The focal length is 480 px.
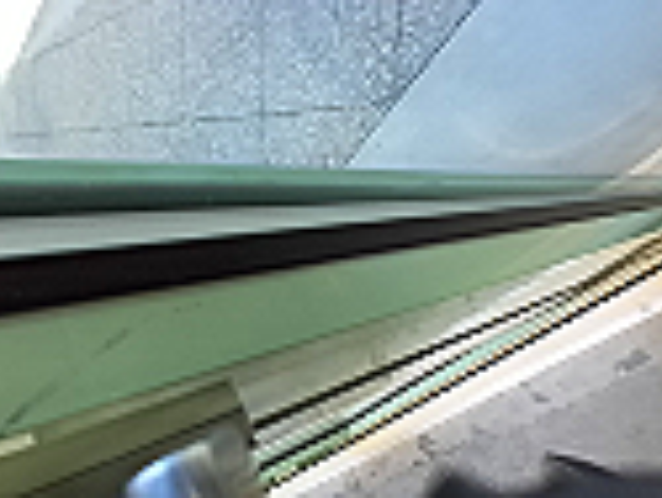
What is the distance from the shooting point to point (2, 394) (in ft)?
0.45

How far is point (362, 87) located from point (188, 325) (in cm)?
104.9

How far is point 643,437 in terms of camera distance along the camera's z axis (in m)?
0.87

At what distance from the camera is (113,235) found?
0.15 m

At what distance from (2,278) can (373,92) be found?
1.09 meters

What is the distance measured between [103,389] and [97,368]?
12mm

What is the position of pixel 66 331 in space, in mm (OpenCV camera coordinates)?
(-79, 24, 140)

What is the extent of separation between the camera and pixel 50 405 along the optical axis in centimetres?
15.1

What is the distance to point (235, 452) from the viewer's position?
0.668ft

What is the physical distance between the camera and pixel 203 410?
0.20 meters

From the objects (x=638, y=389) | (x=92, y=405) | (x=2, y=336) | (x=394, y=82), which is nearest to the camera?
(x=2, y=336)

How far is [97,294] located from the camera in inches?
5.55

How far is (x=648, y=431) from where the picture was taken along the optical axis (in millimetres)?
870

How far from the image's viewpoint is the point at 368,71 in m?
1.12

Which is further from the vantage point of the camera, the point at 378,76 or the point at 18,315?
the point at 378,76

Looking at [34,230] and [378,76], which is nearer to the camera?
[34,230]

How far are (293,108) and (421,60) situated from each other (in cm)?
34.8

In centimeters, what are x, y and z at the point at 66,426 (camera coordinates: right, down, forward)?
(-9.0, 6.1, 16.0)

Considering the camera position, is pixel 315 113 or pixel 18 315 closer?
pixel 18 315

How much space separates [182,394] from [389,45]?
104.6 centimetres

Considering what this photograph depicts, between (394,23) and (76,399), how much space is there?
1.08 metres

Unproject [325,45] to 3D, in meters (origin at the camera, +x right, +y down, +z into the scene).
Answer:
(-0.013, -0.494, 1.157)

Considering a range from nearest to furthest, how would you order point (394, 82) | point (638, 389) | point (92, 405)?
point (92, 405) → point (638, 389) → point (394, 82)
